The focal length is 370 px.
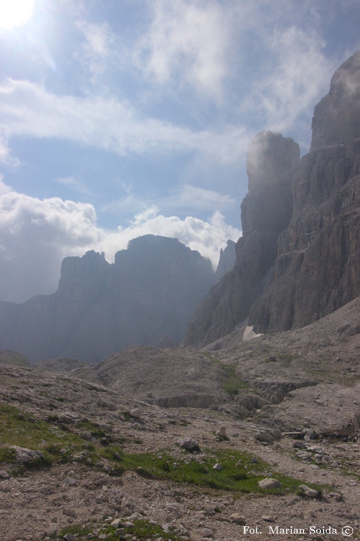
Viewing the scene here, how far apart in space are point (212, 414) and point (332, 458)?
1949cm

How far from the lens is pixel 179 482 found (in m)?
18.8

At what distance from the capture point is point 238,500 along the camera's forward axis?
1781 centimetres

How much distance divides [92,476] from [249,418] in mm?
35571

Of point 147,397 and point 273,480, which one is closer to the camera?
point 273,480

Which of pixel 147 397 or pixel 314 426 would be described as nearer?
pixel 314 426

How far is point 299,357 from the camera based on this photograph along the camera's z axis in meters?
74.9

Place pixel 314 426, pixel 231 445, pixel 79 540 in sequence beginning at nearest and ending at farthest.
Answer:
pixel 79 540 < pixel 231 445 < pixel 314 426

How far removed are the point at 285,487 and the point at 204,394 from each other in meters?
37.2

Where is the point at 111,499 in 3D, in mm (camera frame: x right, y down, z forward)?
(-2812, 9412, 15109)

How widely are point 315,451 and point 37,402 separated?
22977 mm

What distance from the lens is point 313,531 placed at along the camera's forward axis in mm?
15461

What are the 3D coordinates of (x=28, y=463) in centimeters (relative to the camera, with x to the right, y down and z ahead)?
(-672, 854, 1627)

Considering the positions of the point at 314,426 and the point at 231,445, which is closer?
the point at 231,445

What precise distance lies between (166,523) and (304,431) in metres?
30.3

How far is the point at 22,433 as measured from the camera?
65.7ft

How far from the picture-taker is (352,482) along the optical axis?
23766mm

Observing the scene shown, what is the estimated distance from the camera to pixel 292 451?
3050 cm

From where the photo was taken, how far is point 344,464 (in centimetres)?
2802

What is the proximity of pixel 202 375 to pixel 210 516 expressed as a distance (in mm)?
54254

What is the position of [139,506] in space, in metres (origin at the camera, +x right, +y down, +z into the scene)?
(-1.65, 9.56, 14.86)

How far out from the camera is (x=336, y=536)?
50.0 feet

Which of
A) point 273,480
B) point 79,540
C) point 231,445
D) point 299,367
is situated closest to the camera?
point 79,540
